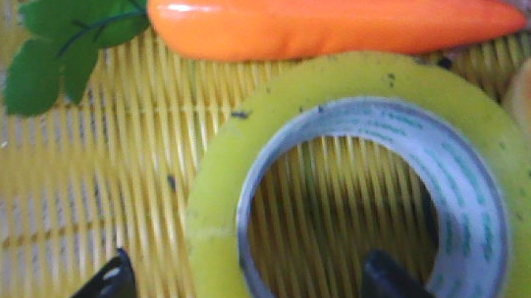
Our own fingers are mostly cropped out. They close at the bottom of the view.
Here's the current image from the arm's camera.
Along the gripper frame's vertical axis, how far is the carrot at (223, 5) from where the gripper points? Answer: 0.061 meters up
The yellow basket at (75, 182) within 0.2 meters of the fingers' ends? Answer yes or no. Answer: yes
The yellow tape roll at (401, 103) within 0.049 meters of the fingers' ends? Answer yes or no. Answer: no
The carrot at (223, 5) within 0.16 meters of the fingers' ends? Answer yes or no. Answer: yes
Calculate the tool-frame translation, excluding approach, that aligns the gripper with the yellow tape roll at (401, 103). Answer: 0.052 meters to the right; 0.032 meters up
